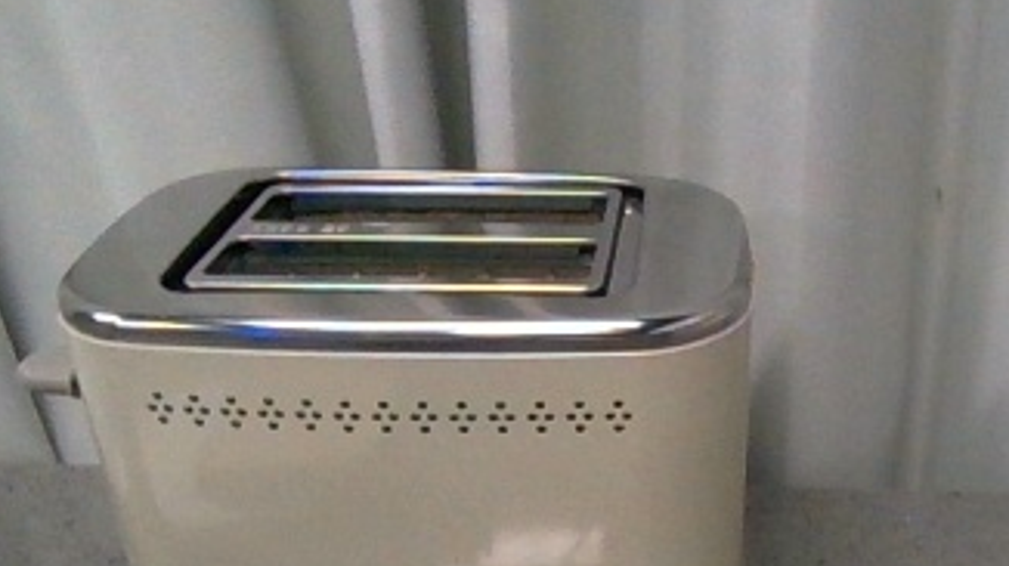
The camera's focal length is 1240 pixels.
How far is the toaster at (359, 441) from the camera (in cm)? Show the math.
Real span ≈ 23.6 cm
Edge pixels: (98, 438), (745, 447)
Apparent span = √((745 - 98)² + (447 - 438)²) = 647 px
Depth = focal length × real span / apparent span = 1240 × 23.6 / 647 = 45.2 cm
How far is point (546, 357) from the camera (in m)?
0.416
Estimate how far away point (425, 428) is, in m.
0.429
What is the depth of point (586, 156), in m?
0.627
